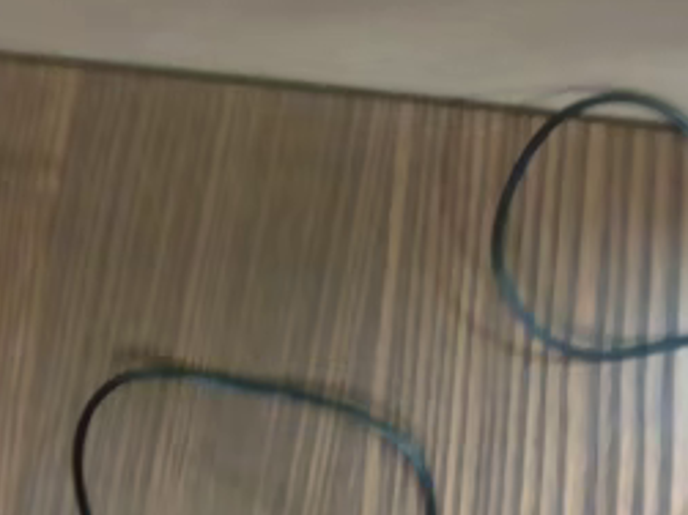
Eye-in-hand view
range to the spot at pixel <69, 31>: 30.1 centimetres
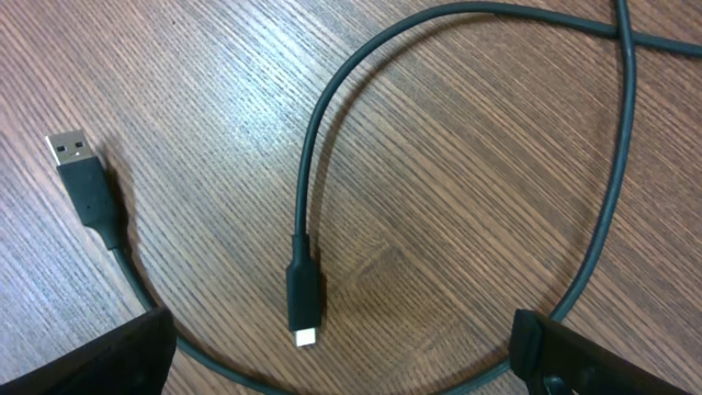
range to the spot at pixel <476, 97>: 14.0 centimetres
